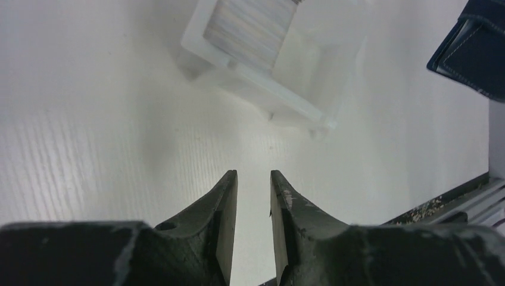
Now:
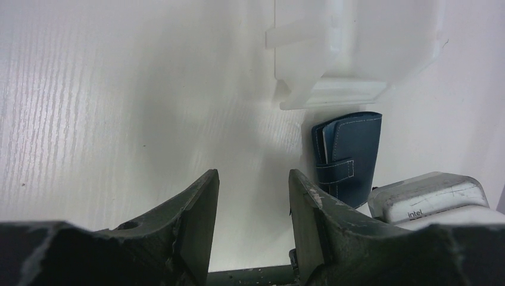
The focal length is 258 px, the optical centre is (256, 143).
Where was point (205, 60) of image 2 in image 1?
[128, 141]
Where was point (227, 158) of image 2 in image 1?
hidden
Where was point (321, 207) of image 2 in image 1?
on the gripper
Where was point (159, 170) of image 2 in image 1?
hidden
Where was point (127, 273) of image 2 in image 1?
on the gripper
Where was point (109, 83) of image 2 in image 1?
[49, 199]
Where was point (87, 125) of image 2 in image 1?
hidden
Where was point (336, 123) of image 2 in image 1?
moved
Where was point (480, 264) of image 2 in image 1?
on the gripper
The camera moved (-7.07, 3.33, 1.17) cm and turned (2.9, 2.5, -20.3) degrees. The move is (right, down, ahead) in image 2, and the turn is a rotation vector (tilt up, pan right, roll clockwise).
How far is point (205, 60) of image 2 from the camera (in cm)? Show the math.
In image 1: (128, 141)
Lens distortion: small
Without the rotation = (128, 141) rotated by (-2.9, -2.5, 20.3) degrees = (121, 107)
Disparity in x = 121 - 205 = -84 px
Pixels from centre = 121 - 256 = -135 px
Depth = (focal length · move right - pixels from centre · move ahead) / disparity = (258 · (-7.07) - (-135) · 1.17) / (-84) = (-1824.06 - (-157.95)) / (-84) = -1666.11 / (-84) = 19.8 cm
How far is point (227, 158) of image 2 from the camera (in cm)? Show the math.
In image 1: hidden, so can't triangulate
Depth by eye ≈ 22.2 cm
